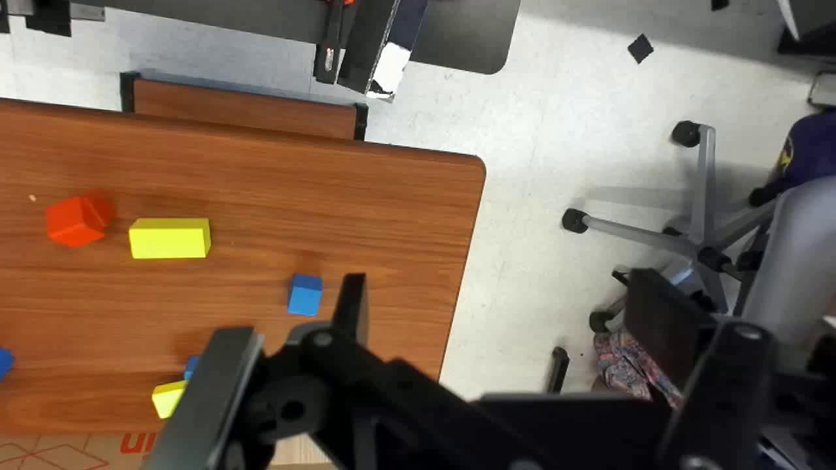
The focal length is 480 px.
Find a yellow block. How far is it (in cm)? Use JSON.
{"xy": [170, 239], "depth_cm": 41.7}
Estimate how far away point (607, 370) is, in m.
1.44
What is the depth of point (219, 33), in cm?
101.0
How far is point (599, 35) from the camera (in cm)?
115.4
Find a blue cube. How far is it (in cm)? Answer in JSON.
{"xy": [305, 284], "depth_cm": 46.4}
